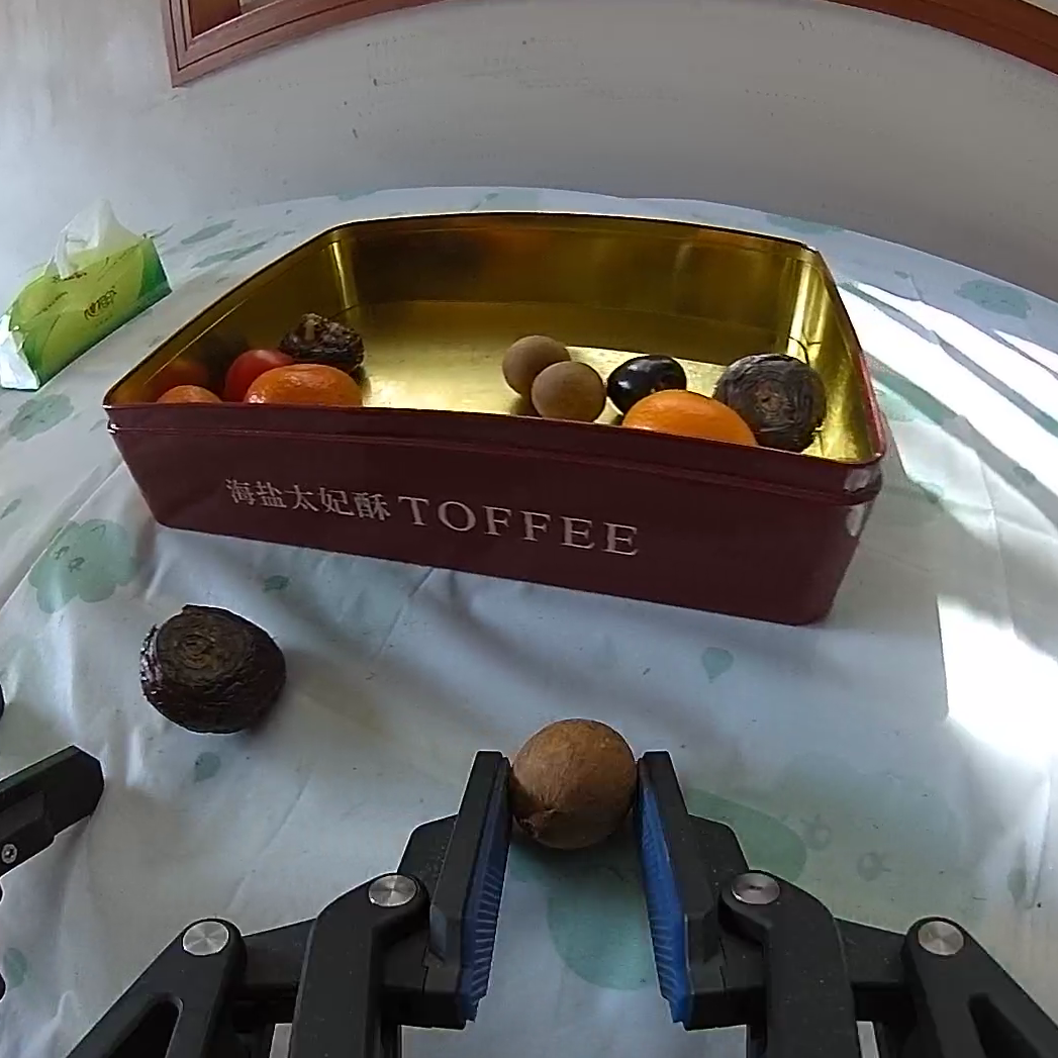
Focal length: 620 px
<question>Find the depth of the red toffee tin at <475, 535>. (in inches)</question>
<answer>6.2 inches</answer>
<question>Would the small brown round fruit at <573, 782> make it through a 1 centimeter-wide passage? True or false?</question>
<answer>false</answer>
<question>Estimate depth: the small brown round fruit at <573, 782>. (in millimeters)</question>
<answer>107 millimeters</answer>
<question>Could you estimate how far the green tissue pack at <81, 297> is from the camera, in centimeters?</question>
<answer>28.7 centimeters</answer>
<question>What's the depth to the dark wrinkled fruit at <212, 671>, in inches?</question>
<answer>5.0 inches</answer>
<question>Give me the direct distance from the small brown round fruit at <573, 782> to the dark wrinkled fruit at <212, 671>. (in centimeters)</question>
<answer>8.7 centimeters</answer>
